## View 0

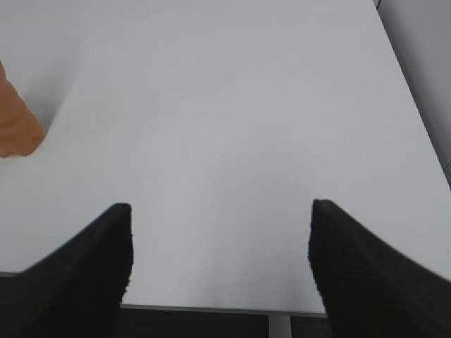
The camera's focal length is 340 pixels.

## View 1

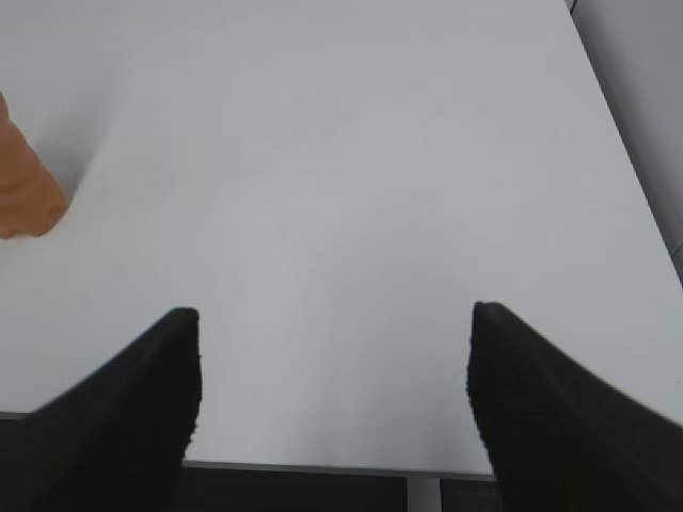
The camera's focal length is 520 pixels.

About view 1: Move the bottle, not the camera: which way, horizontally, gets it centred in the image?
Right.
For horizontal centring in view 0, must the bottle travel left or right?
Right.
